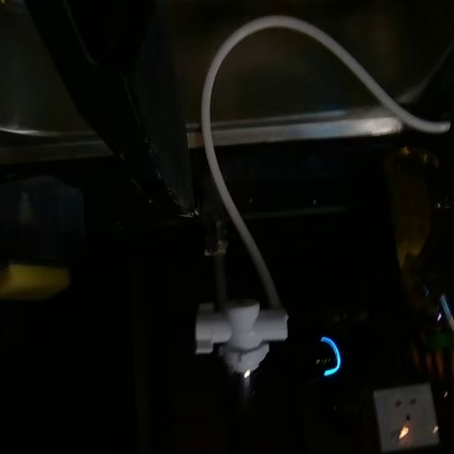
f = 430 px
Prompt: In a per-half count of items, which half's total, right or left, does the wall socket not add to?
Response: Left.

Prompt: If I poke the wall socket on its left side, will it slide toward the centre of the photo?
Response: No.

